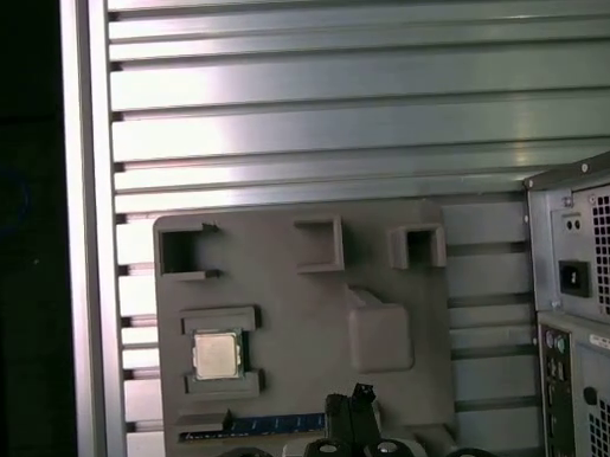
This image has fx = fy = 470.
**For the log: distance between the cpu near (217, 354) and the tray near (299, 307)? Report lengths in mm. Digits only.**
68

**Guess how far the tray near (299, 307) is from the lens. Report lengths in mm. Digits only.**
354

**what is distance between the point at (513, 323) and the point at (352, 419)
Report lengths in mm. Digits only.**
267

